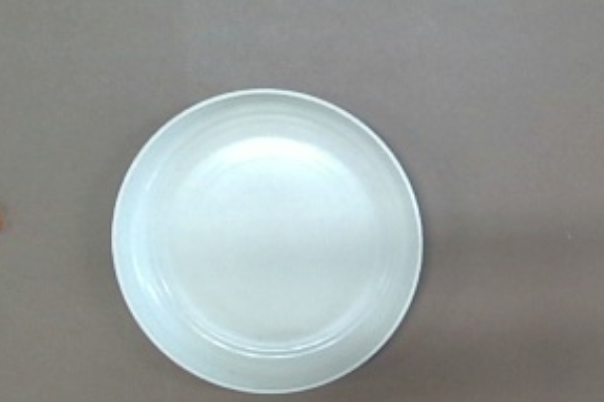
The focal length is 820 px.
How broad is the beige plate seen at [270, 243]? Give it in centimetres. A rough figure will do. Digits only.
20
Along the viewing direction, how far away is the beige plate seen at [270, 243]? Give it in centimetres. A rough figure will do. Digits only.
54
